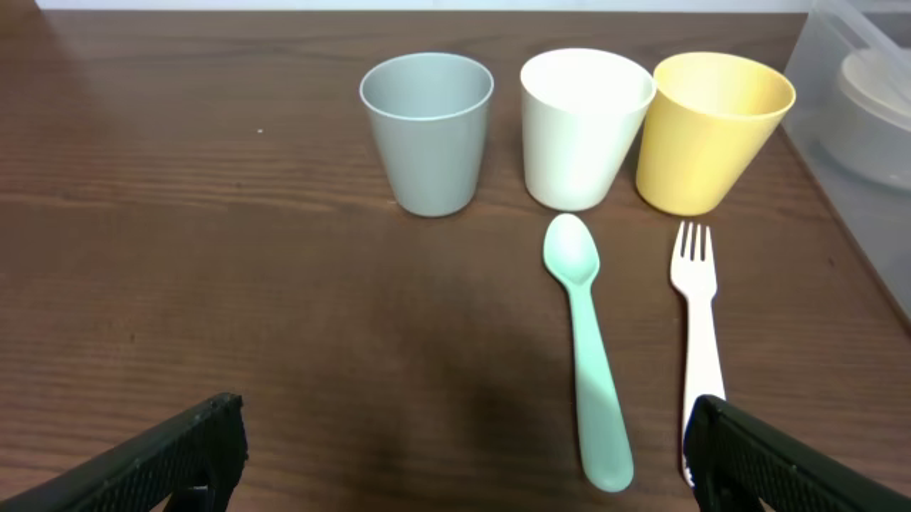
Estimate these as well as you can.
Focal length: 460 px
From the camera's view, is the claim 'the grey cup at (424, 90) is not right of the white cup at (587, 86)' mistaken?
no
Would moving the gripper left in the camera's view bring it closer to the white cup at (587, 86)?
no
